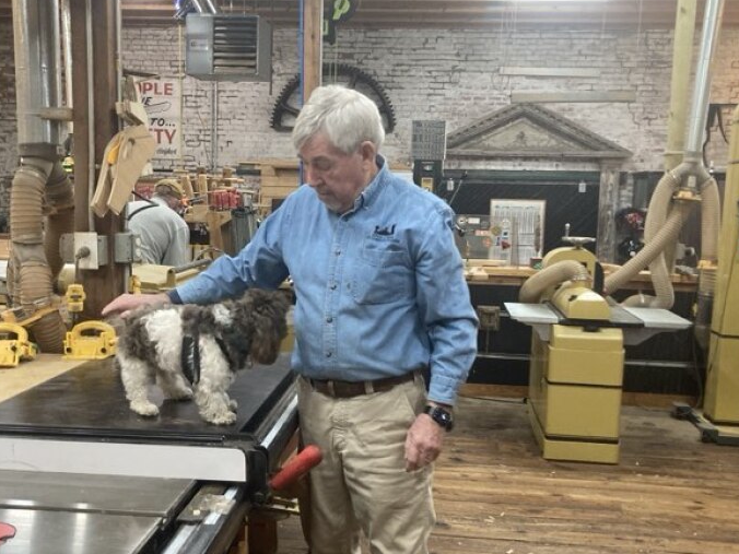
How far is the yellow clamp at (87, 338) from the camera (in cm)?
261.3
